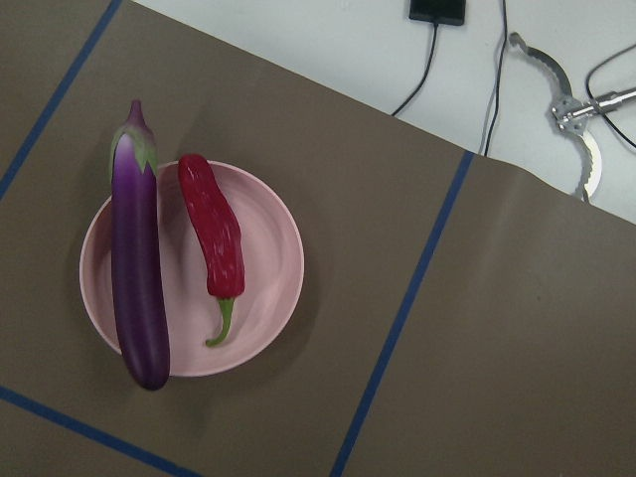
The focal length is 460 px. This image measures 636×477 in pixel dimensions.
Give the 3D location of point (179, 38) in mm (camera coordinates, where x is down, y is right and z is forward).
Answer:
(-211, -145, 480)

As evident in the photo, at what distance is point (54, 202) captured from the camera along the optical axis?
44.5 centimetres

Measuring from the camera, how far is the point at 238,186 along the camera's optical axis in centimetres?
44.4

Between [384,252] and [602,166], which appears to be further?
[602,166]

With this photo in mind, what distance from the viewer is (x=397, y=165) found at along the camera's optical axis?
18.60 inches

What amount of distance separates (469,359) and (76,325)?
37.3 centimetres

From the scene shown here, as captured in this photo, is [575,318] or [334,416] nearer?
[334,416]

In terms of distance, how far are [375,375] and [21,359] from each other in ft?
1.071

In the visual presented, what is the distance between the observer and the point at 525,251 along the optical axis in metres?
0.466

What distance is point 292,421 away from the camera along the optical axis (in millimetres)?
427

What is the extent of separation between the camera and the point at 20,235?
439 mm

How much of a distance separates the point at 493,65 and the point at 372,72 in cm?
16.0

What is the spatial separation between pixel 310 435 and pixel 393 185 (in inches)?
10.00

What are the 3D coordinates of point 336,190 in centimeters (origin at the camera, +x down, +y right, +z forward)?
(-5.1, 1.8, 46.5)

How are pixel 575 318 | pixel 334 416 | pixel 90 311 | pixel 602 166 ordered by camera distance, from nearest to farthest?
pixel 90 311, pixel 334 416, pixel 575 318, pixel 602 166

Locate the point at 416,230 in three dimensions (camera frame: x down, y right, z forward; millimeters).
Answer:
(-11, 98, 463)

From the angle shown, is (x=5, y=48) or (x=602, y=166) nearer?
(x=5, y=48)

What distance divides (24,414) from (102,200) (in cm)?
20.7

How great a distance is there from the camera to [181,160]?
1.361 ft

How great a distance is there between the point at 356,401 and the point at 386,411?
0.030m

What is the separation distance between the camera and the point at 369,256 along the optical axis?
1.496 feet

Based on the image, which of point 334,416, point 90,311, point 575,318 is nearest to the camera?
point 90,311

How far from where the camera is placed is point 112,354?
0.427 meters
